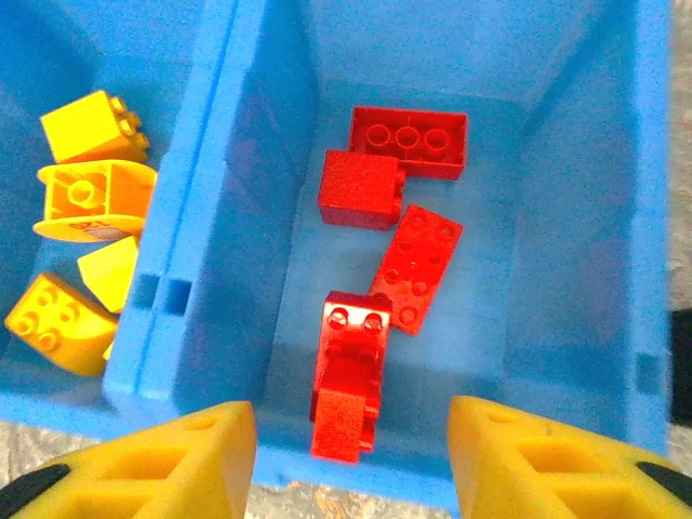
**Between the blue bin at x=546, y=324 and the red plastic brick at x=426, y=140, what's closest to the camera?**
blue bin

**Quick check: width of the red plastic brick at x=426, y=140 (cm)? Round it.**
3

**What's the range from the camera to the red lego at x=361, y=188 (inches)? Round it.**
9

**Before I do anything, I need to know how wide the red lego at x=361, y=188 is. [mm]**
42

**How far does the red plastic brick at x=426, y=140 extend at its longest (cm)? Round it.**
6

